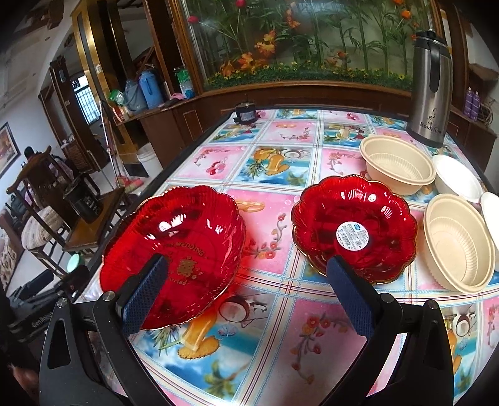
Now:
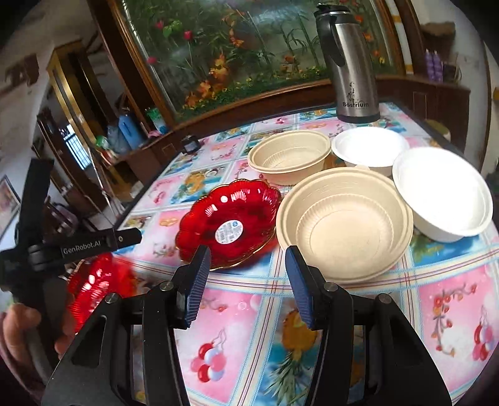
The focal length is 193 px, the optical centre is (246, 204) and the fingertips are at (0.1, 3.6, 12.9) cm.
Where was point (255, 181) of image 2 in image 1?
[374, 182]
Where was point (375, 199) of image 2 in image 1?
[469, 232]
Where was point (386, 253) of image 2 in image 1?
[471, 282]
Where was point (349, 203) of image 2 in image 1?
[450, 227]
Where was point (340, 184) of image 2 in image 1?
[451, 209]
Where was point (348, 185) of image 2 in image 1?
[456, 212]
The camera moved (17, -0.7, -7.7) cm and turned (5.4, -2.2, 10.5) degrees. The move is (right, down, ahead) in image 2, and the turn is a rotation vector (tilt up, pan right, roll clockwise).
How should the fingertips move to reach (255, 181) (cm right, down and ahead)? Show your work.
Same point in image 1: (374, 182)
Lens distortion: too large to triangulate
Depth by eye ≈ 29.4 cm
Right of the camera = (x − centre x) × depth ÷ focal length = (255 − 246) × 29.4 ÷ 193 = 1.4 cm
Down from the camera = (y − centre y) × depth ÷ focal length = (181 − 204) × 29.4 ÷ 193 = -3.5 cm
From the fingertips = (right, down, depth) − fingertips = (1.4, -3.5, 29.4) − (0.1, 3.6, 12.9) = (1.3, -7.1, 16.5) cm
Between the fingers? no
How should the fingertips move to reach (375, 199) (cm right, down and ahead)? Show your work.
Same point in image 1: (469, 232)
Lens distortion: too large to triangulate
Depth by eye ≈ 19.4 cm
Right of the camera ≈ 15.5 cm
Down from the camera ≈ -0.6 cm
From the fingertips = (right, down, depth) − fingertips = (15.5, -0.6, 19.4) − (0.1, 3.6, 12.9) = (15.4, -4.2, 6.5) cm
Between the fingers? no
